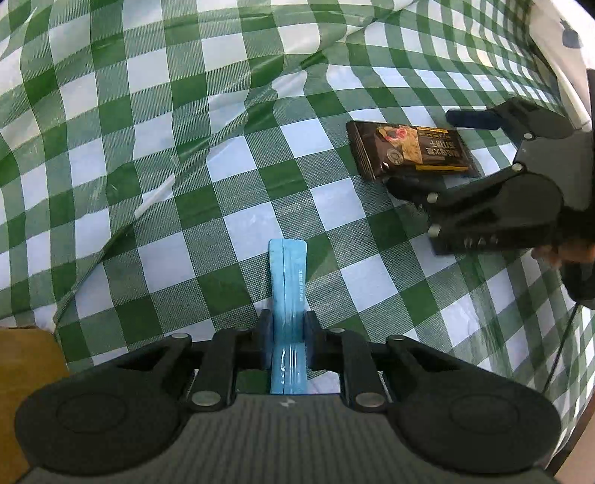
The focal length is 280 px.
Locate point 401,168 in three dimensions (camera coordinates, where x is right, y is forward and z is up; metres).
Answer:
(0.077, 0.192, 0.055)

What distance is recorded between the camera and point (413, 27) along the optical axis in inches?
9.41

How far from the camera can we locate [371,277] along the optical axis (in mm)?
179

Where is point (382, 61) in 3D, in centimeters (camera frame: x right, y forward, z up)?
(9.2, 24.2, 19.2)

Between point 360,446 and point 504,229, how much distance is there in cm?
13.9

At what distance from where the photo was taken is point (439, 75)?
264mm

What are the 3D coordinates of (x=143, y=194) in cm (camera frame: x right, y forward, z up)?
(-10.3, 16.6, 3.3)

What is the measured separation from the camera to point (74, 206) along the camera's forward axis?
6.15 inches

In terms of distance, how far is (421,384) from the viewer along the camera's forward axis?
0.200 ft

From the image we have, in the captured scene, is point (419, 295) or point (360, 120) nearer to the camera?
point (419, 295)

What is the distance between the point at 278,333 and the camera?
0.484 ft

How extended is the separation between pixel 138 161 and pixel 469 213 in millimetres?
221

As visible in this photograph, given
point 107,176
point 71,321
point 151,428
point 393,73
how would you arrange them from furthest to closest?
point 393,73 > point 107,176 > point 71,321 > point 151,428

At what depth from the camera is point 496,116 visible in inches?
7.05

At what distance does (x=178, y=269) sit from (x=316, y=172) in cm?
11.4

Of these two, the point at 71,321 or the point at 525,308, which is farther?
the point at 525,308

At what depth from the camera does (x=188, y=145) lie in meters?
0.174

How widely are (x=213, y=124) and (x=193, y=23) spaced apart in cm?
9.1

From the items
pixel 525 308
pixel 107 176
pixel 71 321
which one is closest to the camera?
pixel 71 321

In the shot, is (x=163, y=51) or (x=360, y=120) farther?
(x=360, y=120)

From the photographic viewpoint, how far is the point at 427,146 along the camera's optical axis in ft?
0.659

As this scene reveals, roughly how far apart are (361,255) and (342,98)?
0.138m

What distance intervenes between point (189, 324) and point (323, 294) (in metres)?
0.085
